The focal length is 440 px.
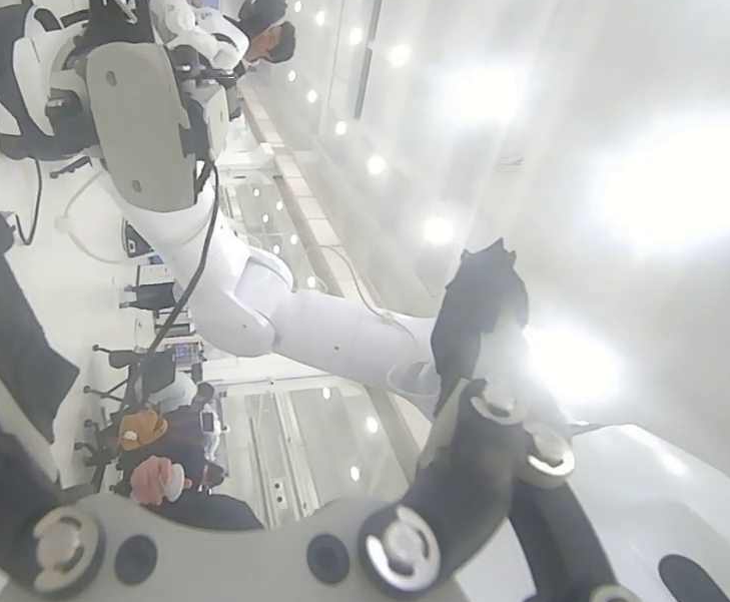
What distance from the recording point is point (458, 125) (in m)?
5.453

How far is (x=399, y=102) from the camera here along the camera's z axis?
5972 millimetres

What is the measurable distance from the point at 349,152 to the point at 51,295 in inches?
204.92

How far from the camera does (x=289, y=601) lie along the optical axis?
0.058m

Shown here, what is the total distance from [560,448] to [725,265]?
195.43 inches

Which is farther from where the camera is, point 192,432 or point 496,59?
point 496,59

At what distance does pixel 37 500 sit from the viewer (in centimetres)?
6.0

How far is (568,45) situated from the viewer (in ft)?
14.755

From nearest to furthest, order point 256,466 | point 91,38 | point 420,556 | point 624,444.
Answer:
point 420,556, point 91,38, point 624,444, point 256,466

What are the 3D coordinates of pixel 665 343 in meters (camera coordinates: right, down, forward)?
(2.418, 0.285, 4.739)

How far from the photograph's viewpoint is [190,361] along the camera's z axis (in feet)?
15.617

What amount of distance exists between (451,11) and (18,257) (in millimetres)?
5252

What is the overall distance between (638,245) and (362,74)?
3.967 metres

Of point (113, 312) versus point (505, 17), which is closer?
point (113, 312)

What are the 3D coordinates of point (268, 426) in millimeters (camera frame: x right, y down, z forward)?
(-1281, 1569, 5817)

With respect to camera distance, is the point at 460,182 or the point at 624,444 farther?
the point at 460,182

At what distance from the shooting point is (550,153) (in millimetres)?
4844

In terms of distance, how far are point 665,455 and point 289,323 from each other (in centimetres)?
33.2

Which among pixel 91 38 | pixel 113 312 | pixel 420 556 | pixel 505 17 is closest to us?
pixel 420 556

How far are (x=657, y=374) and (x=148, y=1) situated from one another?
5.333 meters

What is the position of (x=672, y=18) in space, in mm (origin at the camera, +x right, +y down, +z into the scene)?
(2313, -2257, 4008)

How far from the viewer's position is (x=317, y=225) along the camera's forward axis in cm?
705.3

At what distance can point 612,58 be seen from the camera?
4317mm
